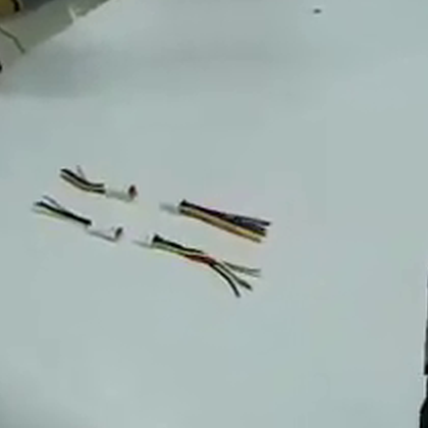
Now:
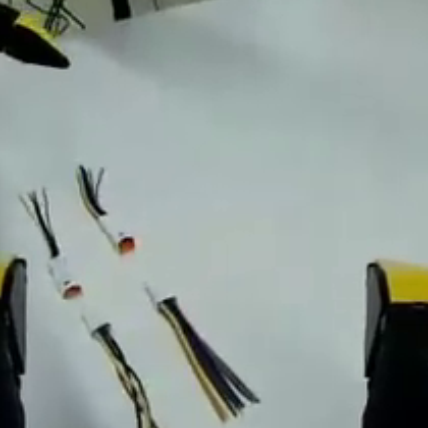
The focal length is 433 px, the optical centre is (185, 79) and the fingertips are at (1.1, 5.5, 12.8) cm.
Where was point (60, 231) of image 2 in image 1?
[79, 210]
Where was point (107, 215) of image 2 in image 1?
[104, 185]
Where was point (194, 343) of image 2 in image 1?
[217, 215]
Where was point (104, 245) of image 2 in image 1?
[115, 202]
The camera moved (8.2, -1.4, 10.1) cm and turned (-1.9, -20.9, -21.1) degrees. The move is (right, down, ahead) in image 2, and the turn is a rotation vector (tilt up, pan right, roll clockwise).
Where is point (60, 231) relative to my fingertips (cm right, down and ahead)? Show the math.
Match in image 1: (79, 210)
Lens distortion: significant, but it mostly cancels in the depth
Without the rotation = (79, 210) rotated by (1.9, 20.9, 21.1) degrees = (200, 174)
Disparity in x = 200 - 60 = 140 px
Pixels from centre = 200 - 185 = 15 px
Depth = (focal length * move right - pixels from centre * move ahead) / disparity = (433 * 8.2 - 15 * 10.1) / 140 = (3550.6 - 151.5) / 140 = 3399.1 / 140 = 24.3 cm
Right of the camera ≈ -7.6 cm
Down from the camera ≈ 9.2 cm
From the fingertips = (right, down, depth) - fingertips = (-7.6, 9.2, 24.3) - (1.1, 5.5, 12.8) = (-8.7, 3.7, 11.5) cm
Is that point where the fingertips would close? no
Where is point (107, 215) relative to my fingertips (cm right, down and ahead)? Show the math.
Match in image 1: (104, 185)
Lens distortion: small
Without the rotation = (104, 185) rotated by (1.9, 20.9, 21.1) degrees = (230, 162)
Disparity in x = 230 - 107 = 123 px
Pixels from centre = 230 - 185 = 45 px
Depth = (focal length * move right - pixels from centre * move ahead) / disparity = (433 * 8.2 - 45 * 10.1) / 123 = (3550.6 - 454.5) / 123 = 3096.1 / 123 = 25.2 cm
Right of the camera ≈ -4.8 cm
Down from the camera ≈ 8.3 cm
From the fingertips = (right, down, depth) - fingertips = (-4.8, 8.3, 25.2) - (1.1, 5.5, 12.8) = (-5.9, 2.8, 12.4) cm
Is that point where the fingertips would close? no
